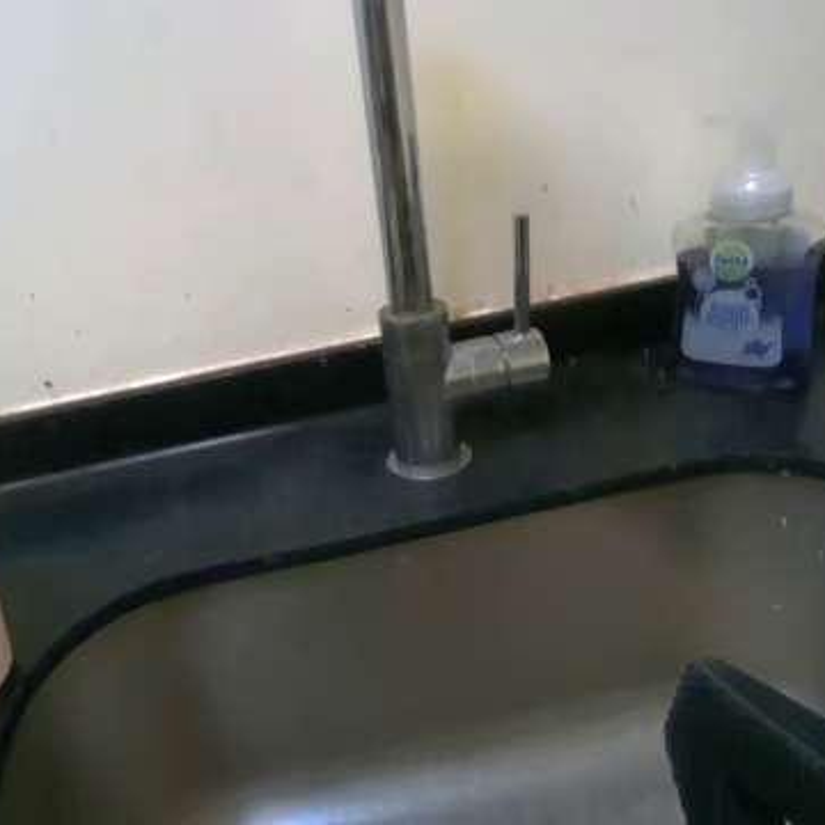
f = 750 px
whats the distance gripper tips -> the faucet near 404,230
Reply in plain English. About 12.1 in straight-line.
